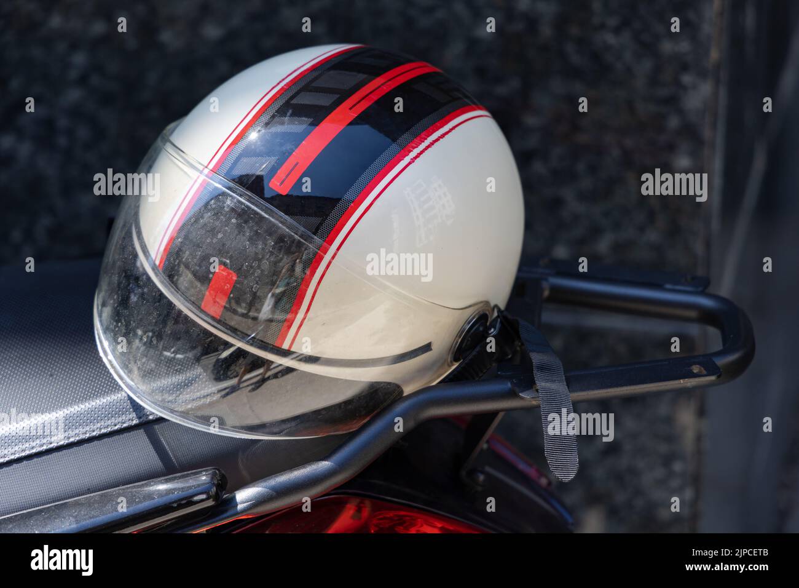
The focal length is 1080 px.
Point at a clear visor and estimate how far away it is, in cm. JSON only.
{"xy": [254, 312], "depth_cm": 69.1}
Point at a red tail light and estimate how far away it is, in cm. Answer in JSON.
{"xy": [356, 520], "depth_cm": 73.7}
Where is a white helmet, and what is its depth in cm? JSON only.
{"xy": [308, 246], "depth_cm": 68.7}
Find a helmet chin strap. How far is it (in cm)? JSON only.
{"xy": [543, 383], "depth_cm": 68.3}
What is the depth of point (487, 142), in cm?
76.0
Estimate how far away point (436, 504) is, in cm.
76.1
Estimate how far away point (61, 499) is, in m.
0.686
